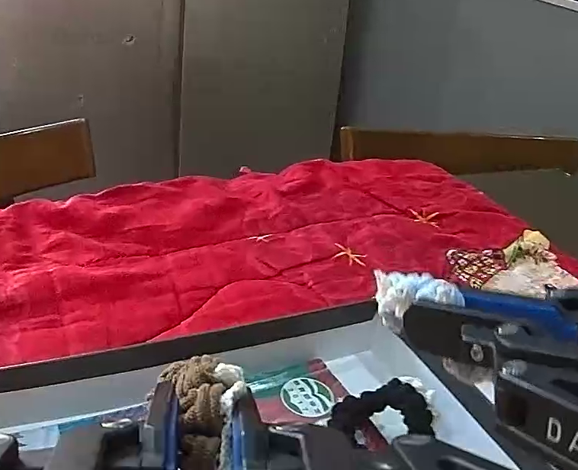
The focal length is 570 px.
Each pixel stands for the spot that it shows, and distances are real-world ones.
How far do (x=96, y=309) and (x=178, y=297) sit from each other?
5.8 cm

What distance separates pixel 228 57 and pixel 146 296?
1.09 meters

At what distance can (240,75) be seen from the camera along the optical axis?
1.39 m

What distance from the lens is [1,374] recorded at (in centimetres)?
24.5

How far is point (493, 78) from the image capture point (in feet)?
3.85

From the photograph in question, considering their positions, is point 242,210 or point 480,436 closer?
point 480,436

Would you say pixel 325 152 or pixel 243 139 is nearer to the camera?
pixel 243 139

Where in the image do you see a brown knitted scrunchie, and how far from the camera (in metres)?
(198, 398), 0.136 metres

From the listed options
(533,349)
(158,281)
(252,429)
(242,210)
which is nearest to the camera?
(252,429)

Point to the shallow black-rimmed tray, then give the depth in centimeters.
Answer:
(72, 368), 26.3 centimeters

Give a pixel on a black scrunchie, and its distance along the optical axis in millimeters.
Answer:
(385, 402), 287 millimeters

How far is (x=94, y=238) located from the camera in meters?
0.44

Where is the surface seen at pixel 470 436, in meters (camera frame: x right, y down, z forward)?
(0.100, 0.105, 0.281)

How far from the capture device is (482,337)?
0.17 meters

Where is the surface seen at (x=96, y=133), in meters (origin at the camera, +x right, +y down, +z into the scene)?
(-0.451, -0.246, 1.277)

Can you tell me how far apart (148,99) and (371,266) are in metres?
1.01

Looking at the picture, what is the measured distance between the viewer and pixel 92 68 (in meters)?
1.21

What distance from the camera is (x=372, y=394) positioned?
29.1 cm

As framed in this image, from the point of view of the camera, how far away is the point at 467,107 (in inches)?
49.51

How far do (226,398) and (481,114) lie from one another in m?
1.22

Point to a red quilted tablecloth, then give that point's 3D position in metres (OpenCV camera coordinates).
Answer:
(57, 272), at (-0.162, 0.026, 0.376)
